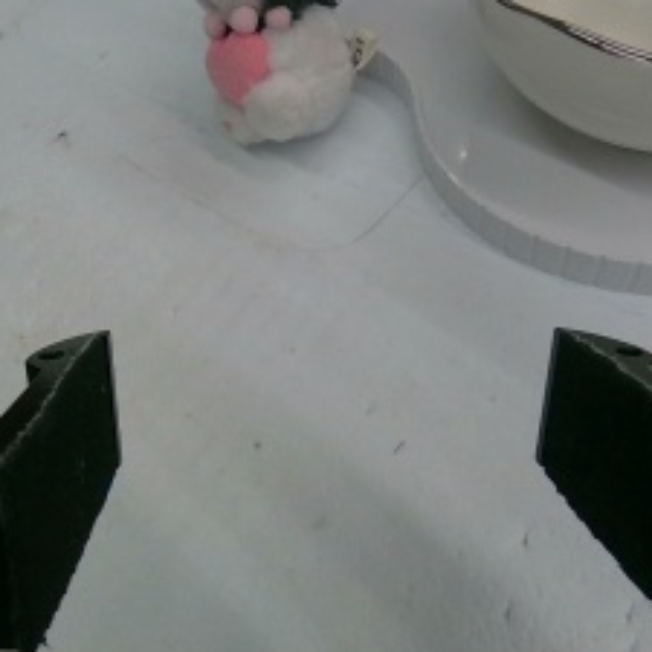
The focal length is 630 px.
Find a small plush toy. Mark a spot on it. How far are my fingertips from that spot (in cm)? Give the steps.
Where the fingertips would meet: pixel (312, 383), depth: about 11.2 cm
Small plush toy: pixel (279, 59), depth: about 22.3 cm
Ahead = object depth - fingertip depth = 22.3 - 11.2 = 11.1 cm
Right of the fingertips: about -0.3 cm
Down from the fingertips: about -10.9 cm
Total distance = sqrt(ahead^2 + right^2 + down^2) = sqrt(11.1^2 + (-0.3)^2 + (-10.9)^2) = 15.6 cm
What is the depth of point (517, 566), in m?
0.166
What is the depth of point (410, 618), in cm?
16.7
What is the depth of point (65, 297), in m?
0.252
